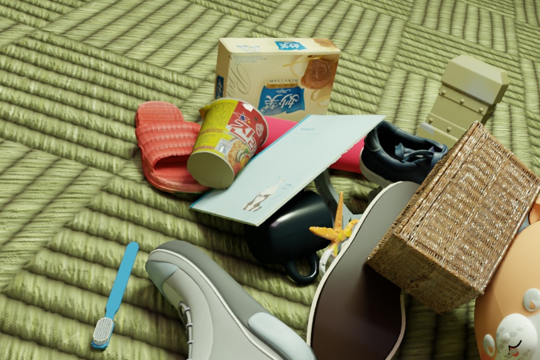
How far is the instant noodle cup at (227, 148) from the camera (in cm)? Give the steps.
Opposite edges: (239, 100), (217, 189)
Actual size parallel to the image plane ≈ 13.3 cm
Size in pixels = √((239 - 217)² + (189 - 100)²) = 92 px
Focal length ≈ 580 px
Depth = focal length · actual size / size in pixels = 580 · 13.3 / 92 = 83.8 cm
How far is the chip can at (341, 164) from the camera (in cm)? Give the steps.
Opposite edges: (267, 134), (359, 156)
Actual size parallel to the image plane ≈ 15.8 cm
Size in pixels = √((359 - 267)² + (156 - 134)²) = 95 px
Depth = focal length · actual size / size in pixels = 580 · 15.8 / 95 = 96.5 cm
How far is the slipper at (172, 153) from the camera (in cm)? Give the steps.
Opposite edges: (163, 101), (176, 193)
Actual size parallel to the image plane ≈ 14.3 cm
Size in pixels = √((176 - 163)² + (193 - 101)²) = 93 px
Depth = focal length · actual size / size in pixels = 580 · 14.3 / 93 = 89.2 cm
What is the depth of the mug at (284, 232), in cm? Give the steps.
Opposite edges: (302, 190), (302, 285)
Actual size parallel to the image plane ≈ 12.8 cm
Size in pixels = 285 - 190 = 95 px
Depth = focal length · actual size / size in pixels = 580 · 12.8 / 95 = 78.1 cm
